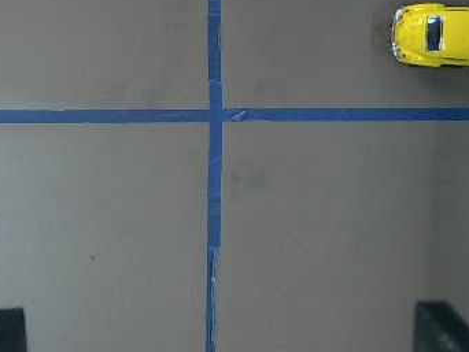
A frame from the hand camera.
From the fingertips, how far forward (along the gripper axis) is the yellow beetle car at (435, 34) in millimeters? approximately 298 mm
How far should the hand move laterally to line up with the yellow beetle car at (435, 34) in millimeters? right 176 mm
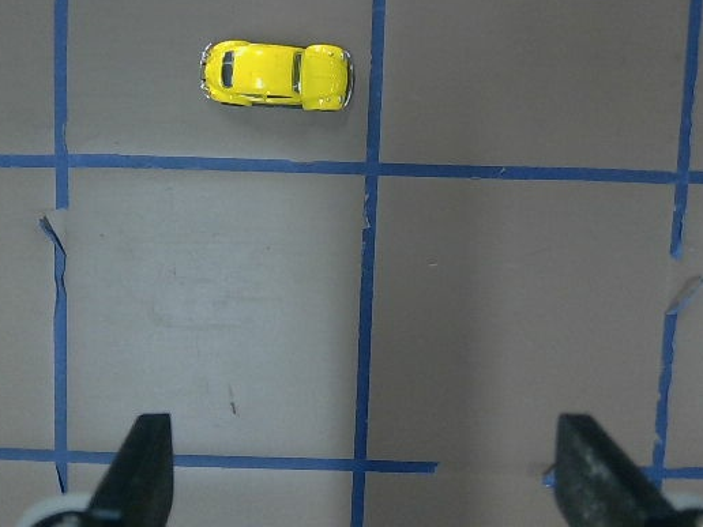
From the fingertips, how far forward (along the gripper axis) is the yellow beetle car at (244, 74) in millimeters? approximately 298 mm
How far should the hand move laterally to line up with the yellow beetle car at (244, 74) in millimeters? left 59 mm
